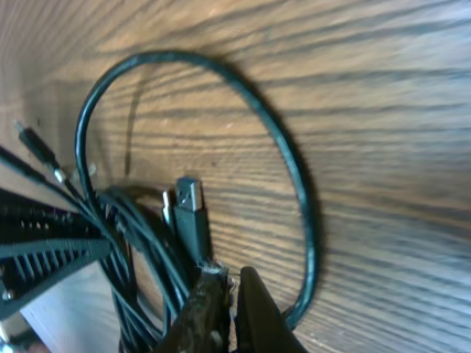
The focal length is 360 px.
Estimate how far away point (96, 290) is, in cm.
31.3
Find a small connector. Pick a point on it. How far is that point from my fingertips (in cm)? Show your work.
Where the fingertips would meet: at (236, 284), depth ≈ 9.5 cm
Small connector: at (190, 211), depth ≈ 15.6 cm
Ahead = object depth - fingertip depth = 15.6 - 9.5 = 6.1 cm
Right of the fingertips ≈ -2.0 cm
Down from the fingertips ≈ -0.9 cm
Straight-line distance = sqrt(ahead^2 + right^2 + down^2) = sqrt(6.1^2 + (-2.0)^2 + (-0.9)^2) = 6.5 cm
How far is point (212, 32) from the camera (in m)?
0.12
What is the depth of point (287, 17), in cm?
10.2
